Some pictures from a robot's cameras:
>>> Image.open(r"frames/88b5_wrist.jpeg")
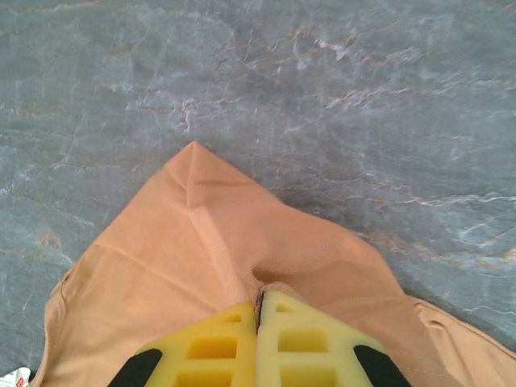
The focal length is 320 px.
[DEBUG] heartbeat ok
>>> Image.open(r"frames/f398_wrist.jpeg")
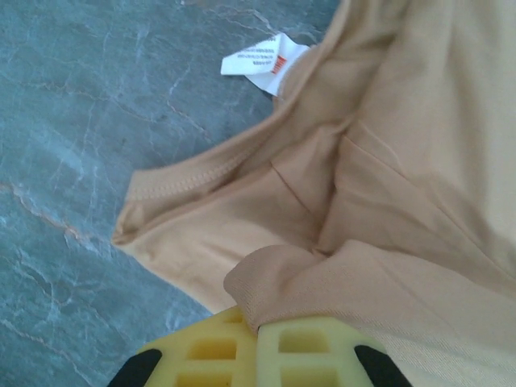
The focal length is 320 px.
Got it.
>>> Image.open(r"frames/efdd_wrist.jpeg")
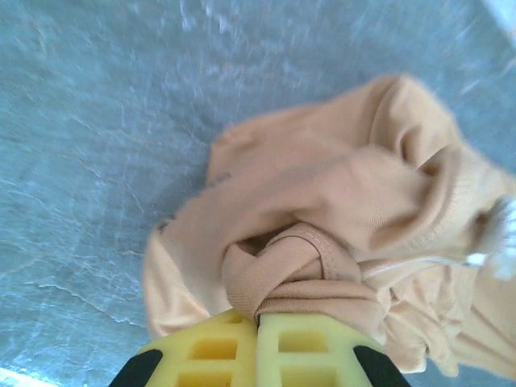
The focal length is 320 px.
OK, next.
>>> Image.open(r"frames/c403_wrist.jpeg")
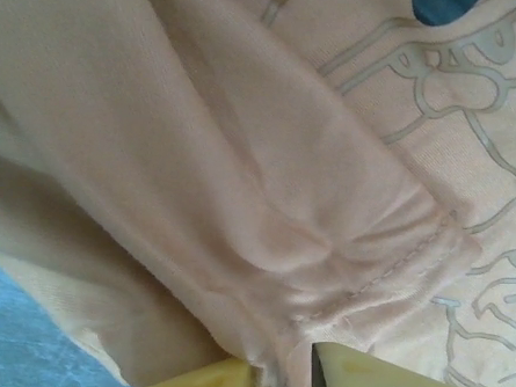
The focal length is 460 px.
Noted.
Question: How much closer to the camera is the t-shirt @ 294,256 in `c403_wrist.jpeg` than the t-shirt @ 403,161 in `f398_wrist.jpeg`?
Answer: 2.5 cm

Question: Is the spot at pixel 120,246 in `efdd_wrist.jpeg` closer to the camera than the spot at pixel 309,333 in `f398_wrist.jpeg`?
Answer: No

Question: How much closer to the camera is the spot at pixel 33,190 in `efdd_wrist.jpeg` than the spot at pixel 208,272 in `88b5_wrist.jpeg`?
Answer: 3.5 cm

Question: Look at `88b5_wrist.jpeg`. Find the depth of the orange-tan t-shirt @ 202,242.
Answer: About 21.3 cm

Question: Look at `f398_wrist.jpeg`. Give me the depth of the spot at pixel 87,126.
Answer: About 15.8 cm

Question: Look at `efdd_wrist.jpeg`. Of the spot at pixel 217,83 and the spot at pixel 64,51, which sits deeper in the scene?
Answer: The spot at pixel 217,83

